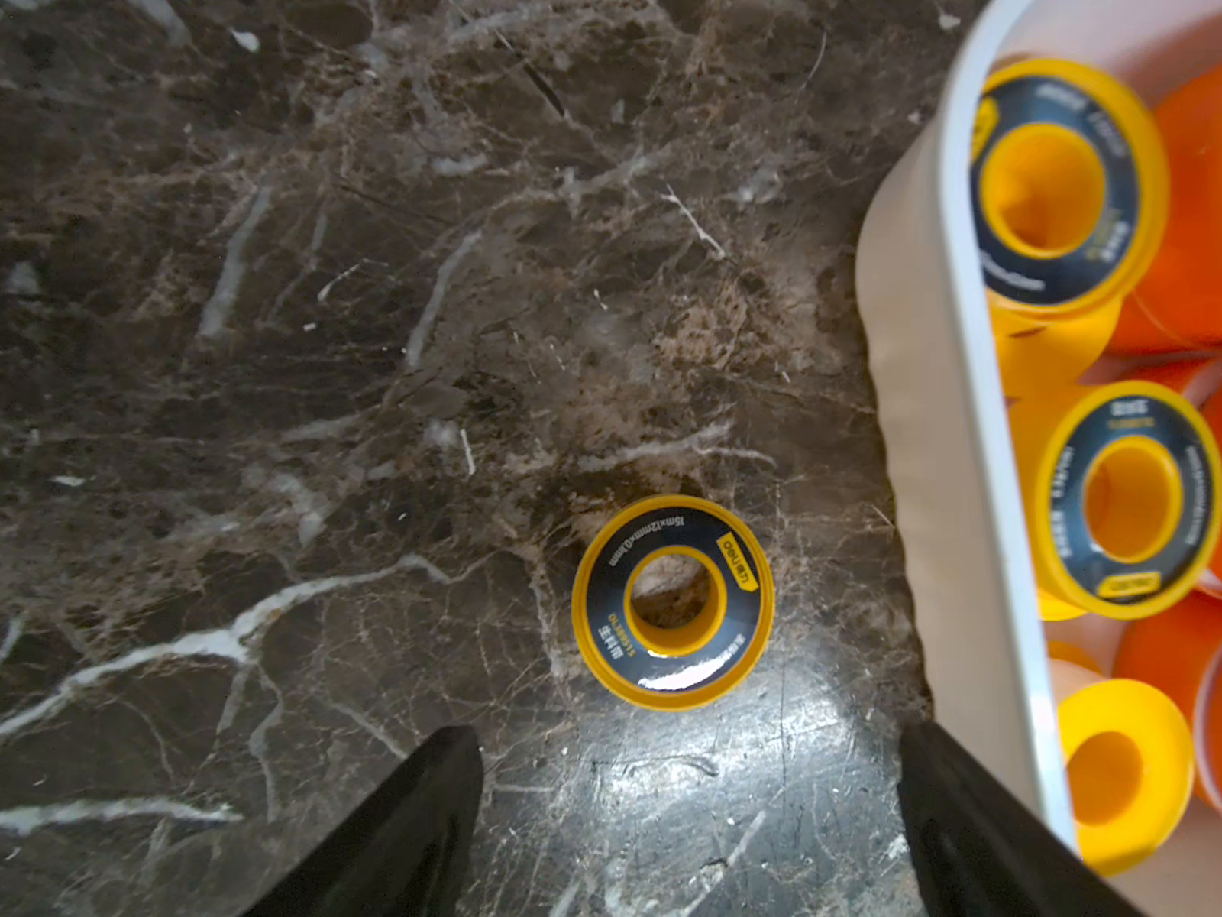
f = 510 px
> Which side of the sealing tape spool seen at (668,670), right or left as the camera sees it, would you poke so that it slides closer to the yellow spool seen at (1121,727)?
Left.
> To centre the yellow spool seen at (1121,727) in a zoomed-in view, which direction should the view window pan, right or left?
Right.
